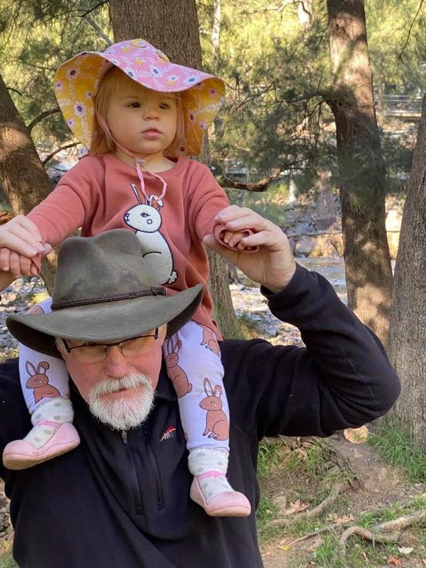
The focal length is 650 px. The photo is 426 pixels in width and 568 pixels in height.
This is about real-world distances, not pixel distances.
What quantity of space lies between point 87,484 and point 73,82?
1.15 metres

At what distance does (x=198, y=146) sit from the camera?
2035 mm

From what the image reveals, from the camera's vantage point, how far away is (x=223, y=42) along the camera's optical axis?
8515 millimetres

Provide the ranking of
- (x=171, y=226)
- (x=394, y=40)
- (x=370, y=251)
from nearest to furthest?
(x=171, y=226)
(x=370, y=251)
(x=394, y=40)

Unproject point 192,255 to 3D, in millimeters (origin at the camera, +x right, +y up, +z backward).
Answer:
(-61, 83, -1886)

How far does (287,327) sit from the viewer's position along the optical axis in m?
10.6

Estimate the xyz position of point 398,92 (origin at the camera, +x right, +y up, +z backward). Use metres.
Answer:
(2.65, 2.74, -9.34)

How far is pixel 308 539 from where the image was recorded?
3.77 metres

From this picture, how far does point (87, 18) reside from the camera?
5.49 m

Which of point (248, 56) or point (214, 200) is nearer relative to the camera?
point (214, 200)

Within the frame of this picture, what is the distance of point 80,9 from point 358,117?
285 centimetres

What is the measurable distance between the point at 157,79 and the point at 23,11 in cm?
387

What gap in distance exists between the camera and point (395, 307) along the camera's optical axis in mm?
4640

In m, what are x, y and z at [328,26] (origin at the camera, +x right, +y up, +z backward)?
(1.24, 2.76, -7.02)

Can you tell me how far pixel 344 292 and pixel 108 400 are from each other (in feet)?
39.5

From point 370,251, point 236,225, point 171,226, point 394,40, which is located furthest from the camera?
point 394,40

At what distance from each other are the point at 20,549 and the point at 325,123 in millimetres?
6188

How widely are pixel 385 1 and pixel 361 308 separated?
129 inches

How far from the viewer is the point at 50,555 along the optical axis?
1.56m

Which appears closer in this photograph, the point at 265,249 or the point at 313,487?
the point at 265,249

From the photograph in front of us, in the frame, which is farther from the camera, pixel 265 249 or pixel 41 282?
pixel 41 282

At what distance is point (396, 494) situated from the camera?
13.6 feet

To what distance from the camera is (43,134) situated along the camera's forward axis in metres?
6.71
